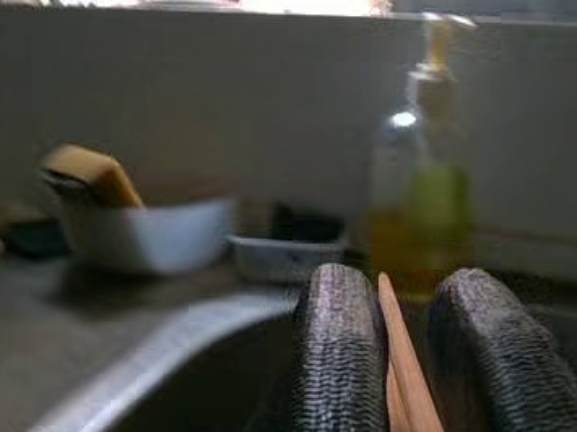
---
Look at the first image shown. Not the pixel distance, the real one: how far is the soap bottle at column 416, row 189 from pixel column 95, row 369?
about 9.1 in

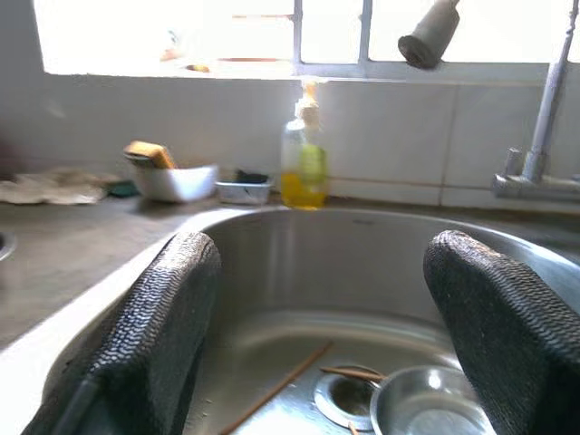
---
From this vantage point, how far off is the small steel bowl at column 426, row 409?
about 17.7 in

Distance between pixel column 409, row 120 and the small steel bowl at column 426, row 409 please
about 16.0 in

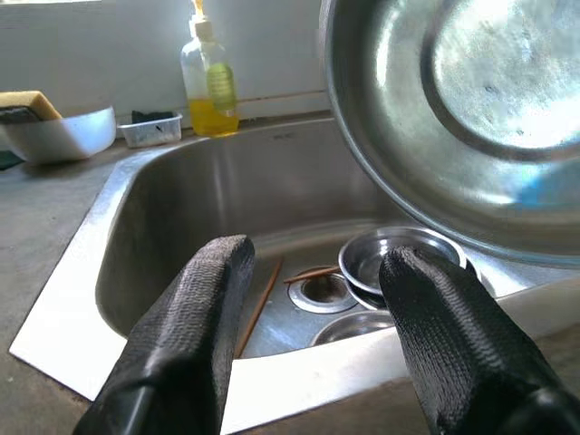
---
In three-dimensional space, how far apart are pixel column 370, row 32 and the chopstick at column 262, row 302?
about 15.8 in

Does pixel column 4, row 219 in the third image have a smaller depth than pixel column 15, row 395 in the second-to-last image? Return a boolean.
false

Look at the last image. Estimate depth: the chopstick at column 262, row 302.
about 20.0 in

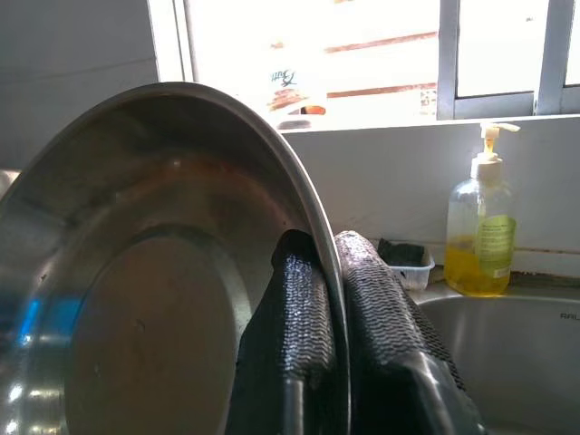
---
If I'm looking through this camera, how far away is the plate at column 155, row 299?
about 5.9 in

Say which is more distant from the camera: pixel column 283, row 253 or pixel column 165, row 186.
pixel column 165, row 186

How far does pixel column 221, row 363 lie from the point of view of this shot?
about 4.9 in

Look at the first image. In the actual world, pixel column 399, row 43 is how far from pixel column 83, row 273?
about 11.5 in

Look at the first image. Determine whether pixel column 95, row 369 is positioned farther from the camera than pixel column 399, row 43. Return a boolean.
false

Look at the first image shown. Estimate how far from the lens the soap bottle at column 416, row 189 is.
about 17.4 in

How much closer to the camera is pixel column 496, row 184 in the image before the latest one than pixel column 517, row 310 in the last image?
9.9 in

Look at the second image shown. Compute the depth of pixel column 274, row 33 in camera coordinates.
about 31.3 in

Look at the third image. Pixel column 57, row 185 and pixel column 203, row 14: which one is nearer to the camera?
pixel column 57, row 185

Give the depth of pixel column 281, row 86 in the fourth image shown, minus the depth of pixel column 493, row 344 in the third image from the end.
27.9 in

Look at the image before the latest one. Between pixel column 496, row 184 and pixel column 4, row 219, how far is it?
about 14.8 in

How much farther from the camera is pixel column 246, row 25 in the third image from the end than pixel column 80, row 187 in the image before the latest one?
16.6 in

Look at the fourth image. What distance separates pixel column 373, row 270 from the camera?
about 2.9 in

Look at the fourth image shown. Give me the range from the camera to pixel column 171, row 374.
about 5.3 in

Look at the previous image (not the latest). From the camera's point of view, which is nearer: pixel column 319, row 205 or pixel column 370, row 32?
pixel column 370, row 32

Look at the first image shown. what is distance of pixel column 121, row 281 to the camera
about 19.0 in

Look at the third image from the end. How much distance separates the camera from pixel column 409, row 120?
about 22.3 in

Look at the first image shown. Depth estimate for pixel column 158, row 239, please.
about 18.4 in

